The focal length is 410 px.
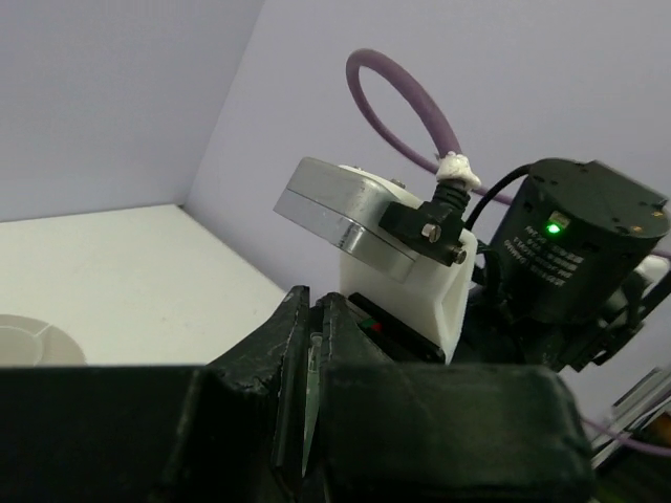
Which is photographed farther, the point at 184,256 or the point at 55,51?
the point at 184,256

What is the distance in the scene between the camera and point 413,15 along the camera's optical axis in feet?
2.367

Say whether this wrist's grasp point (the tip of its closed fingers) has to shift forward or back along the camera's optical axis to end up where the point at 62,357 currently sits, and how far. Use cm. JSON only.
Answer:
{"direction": "forward", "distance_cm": 28.4}

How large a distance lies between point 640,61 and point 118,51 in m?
0.796

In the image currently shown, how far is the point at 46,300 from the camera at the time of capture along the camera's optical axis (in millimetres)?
572

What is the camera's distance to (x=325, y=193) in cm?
12.9

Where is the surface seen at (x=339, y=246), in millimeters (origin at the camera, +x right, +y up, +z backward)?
(1, 3, -120)

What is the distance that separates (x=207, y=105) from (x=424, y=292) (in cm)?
87.3

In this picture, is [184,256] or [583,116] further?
[184,256]

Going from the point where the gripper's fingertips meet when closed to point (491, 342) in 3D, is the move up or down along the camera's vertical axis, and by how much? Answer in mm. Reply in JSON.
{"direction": "down", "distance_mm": 23}

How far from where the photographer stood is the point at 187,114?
33.56 inches

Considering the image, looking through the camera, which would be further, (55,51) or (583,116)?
(583,116)

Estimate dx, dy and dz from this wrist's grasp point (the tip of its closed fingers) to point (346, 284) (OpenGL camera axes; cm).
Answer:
(1.1, 0.4, -2.5)

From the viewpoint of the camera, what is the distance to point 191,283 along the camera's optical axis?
2.507ft

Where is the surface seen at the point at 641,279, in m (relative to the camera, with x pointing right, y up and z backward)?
(0.173, -0.014, -0.231)

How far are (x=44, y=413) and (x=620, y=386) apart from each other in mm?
874

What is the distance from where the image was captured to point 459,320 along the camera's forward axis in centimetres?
14.0

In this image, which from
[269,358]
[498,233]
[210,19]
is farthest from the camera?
[210,19]

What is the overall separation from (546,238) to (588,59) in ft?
2.069

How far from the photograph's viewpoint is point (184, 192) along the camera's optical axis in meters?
1.005

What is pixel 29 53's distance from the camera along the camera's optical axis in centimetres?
54.9

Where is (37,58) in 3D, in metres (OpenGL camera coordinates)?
(-0.410, 0.271, -0.560)

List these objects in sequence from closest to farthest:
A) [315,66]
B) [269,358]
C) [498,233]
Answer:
[269,358]
[498,233]
[315,66]

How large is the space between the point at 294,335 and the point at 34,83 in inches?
26.95

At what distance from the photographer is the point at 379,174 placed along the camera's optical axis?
813mm

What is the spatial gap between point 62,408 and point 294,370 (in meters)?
0.054

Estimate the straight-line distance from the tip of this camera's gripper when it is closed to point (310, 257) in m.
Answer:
0.764
